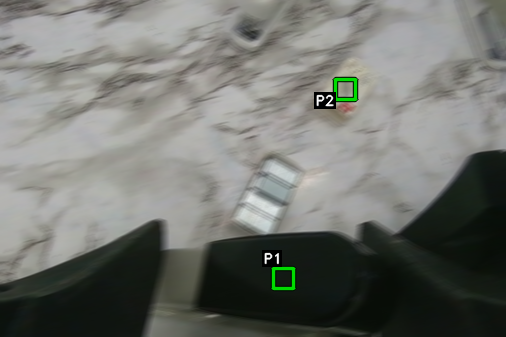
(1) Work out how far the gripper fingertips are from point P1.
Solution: 1.9 in
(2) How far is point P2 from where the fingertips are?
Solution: 6.6 in
